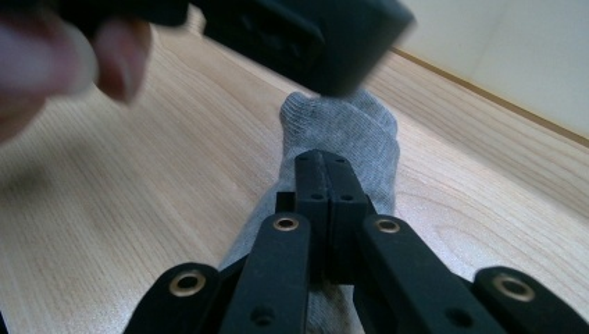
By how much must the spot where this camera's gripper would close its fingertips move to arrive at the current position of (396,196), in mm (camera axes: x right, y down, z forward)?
(35, 6, 17)

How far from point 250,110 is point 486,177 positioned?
4.66 inches

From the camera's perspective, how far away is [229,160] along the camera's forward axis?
14.4cm

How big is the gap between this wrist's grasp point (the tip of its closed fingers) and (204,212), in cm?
5.1

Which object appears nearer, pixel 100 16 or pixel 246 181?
pixel 100 16

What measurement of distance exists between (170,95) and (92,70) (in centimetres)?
11.7

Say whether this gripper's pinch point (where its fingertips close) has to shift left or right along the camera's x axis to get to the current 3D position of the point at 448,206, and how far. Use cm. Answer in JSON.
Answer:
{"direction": "right", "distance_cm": 5.6}

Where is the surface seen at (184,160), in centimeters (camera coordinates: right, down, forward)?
(-5.3, -0.3, 14.5)

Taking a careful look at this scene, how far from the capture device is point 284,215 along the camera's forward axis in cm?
7.3

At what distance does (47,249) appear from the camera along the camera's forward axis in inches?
4.78

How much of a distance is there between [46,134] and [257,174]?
0.117m

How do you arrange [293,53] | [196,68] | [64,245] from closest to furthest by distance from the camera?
[293,53] < [64,245] < [196,68]

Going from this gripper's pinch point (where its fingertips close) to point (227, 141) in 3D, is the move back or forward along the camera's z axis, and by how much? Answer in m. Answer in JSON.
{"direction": "forward", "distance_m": 0.039}

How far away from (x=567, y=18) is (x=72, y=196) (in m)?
0.218

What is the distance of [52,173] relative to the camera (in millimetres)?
143

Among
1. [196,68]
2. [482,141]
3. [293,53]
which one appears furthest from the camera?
[196,68]

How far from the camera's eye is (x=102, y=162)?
14.6cm

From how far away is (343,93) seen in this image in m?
0.066

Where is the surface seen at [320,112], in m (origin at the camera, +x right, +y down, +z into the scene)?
(0.008, -0.017, 0.094)

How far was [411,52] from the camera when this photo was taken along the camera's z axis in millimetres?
177

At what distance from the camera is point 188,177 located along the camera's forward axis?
0.458ft

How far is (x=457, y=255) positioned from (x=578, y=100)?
0.293ft

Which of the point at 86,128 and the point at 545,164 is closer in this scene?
the point at 545,164

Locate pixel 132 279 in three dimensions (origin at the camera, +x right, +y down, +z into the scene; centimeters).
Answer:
(-6.1, 4.3, 11.4)

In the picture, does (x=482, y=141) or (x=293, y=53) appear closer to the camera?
(x=293, y=53)

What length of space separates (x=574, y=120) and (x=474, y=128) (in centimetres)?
4.0

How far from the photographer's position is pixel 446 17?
0.149 metres
